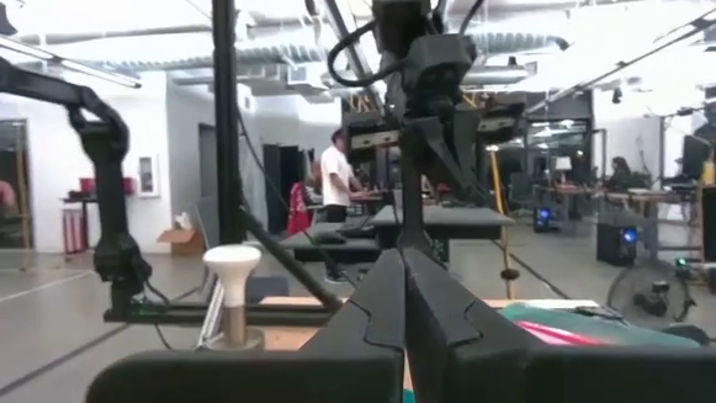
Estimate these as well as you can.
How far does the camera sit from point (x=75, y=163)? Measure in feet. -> About 16.6 ft.
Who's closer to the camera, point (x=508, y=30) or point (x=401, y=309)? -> Point (x=401, y=309).
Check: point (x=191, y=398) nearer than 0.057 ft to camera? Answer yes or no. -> No.
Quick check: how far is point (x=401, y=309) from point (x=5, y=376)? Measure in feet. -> About 10.6 ft.
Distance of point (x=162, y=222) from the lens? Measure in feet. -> About 16.6 ft.
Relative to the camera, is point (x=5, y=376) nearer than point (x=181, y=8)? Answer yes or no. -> Yes.
